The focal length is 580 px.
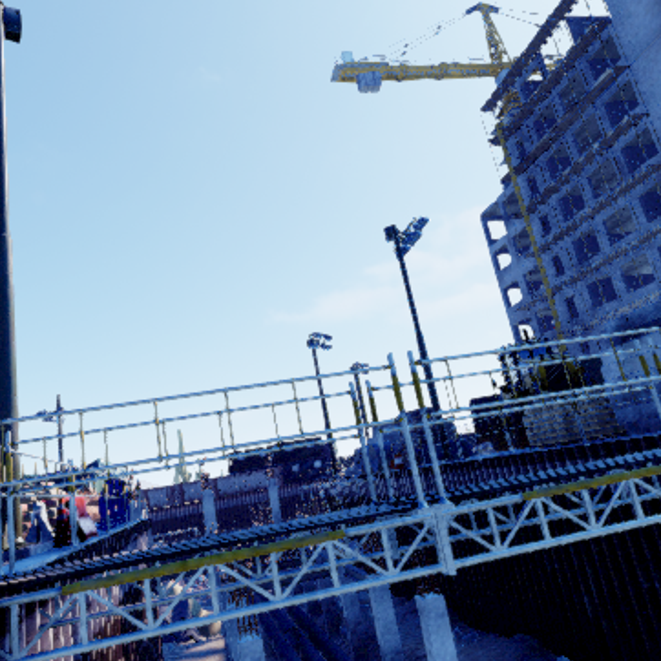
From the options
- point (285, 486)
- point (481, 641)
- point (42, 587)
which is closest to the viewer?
point (42, 587)

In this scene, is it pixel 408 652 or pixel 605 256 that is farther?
pixel 605 256

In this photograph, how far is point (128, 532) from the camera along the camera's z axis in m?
14.1

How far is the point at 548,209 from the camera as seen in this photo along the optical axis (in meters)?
53.4

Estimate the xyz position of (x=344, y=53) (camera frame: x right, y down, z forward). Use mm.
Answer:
(1542, -34375, 70751)

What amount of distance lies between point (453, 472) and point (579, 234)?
3373 cm

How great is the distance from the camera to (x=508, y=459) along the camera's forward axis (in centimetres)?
1992

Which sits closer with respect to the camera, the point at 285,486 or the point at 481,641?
the point at 481,641

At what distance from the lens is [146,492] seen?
68.2 metres

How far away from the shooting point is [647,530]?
14.3 meters

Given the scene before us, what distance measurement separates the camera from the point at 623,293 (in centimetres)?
4639

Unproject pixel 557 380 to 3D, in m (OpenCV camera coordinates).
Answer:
(8.26, 1.76, 22.03)

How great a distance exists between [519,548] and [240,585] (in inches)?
111

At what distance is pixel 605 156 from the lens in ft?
151

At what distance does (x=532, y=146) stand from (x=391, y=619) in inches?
1818

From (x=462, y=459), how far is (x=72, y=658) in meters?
18.7

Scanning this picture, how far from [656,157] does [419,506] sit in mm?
44520

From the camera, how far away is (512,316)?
61468 millimetres

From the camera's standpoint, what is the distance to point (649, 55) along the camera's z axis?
1607 inches

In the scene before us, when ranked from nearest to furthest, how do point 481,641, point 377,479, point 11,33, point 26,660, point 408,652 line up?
1. point 26,660
2. point 11,33
3. point 481,641
4. point 408,652
5. point 377,479

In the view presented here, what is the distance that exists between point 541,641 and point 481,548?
12.5 feet

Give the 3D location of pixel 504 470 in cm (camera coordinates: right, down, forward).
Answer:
(572, 456, 1999)

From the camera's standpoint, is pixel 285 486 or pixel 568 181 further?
pixel 285 486
